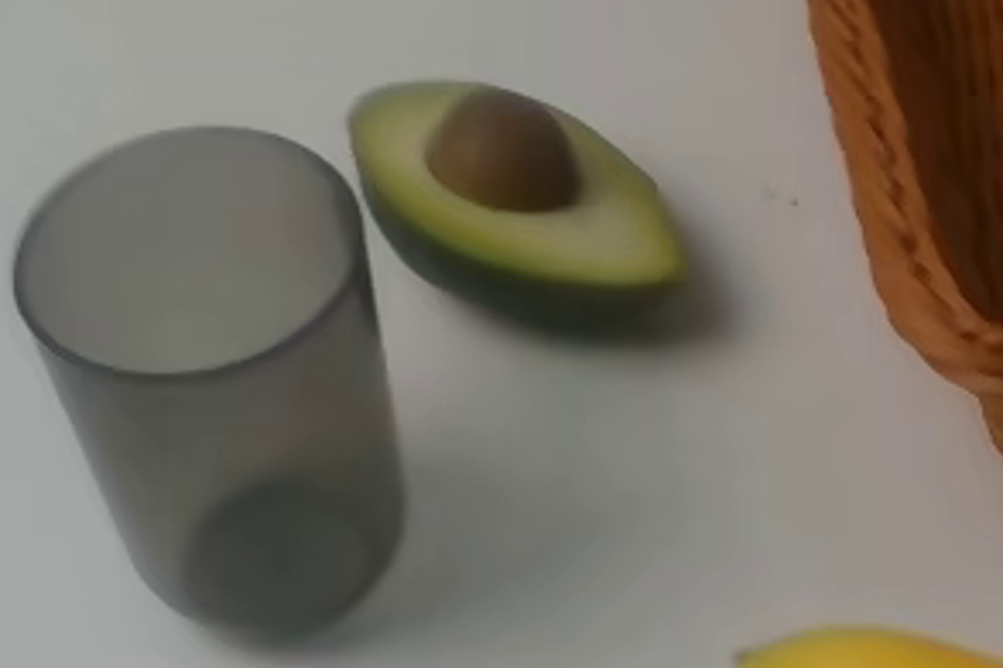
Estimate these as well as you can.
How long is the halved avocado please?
8.9 cm.

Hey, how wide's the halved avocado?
About 5.1 cm across.

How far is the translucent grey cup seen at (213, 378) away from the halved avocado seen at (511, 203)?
It comes to 13.3 cm.

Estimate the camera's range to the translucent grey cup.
The depth is 38.6 cm.

